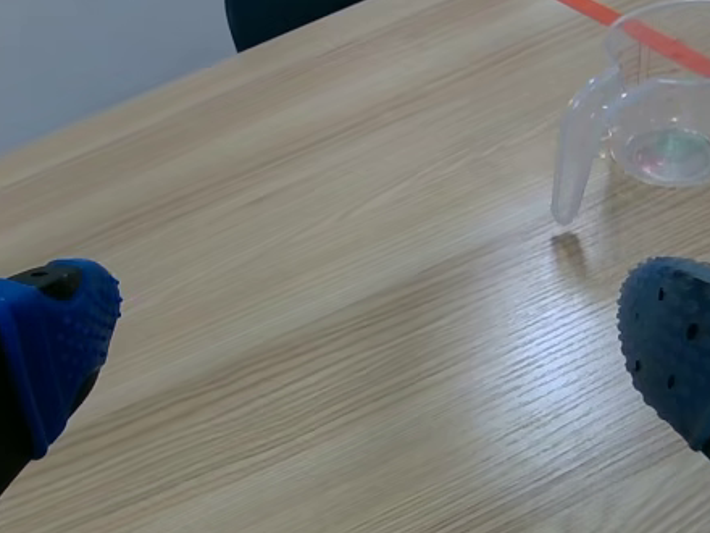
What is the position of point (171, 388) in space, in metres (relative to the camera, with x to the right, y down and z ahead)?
(-0.115, 0.077, 0.394)

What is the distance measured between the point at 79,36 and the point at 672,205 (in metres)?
0.72

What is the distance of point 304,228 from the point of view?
46.6 cm

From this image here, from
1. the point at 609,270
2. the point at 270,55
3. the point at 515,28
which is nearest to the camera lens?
the point at 609,270

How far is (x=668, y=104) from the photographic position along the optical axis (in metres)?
0.36

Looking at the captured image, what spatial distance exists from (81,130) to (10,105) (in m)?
0.15

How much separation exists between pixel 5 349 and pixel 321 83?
0.55 m

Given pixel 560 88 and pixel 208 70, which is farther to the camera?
pixel 208 70

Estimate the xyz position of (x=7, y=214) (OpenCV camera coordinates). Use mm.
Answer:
(-322, -49, 567)

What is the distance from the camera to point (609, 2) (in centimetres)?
57.9

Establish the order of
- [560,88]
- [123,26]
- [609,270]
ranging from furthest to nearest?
[123,26] → [560,88] → [609,270]

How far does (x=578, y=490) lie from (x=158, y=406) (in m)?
0.24

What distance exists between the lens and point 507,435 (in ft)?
1.08

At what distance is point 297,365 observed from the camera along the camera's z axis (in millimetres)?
385

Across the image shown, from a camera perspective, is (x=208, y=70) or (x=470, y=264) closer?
(x=470, y=264)

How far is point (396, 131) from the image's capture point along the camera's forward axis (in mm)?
521

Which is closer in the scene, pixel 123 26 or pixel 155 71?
pixel 123 26

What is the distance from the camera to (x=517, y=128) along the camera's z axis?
1.607ft

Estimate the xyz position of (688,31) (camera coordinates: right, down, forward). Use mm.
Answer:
(206, -146, 400)

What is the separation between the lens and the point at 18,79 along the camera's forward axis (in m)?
0.73

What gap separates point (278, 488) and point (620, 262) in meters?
0.24

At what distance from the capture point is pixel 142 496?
34.8cm

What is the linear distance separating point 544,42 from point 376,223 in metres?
0.25
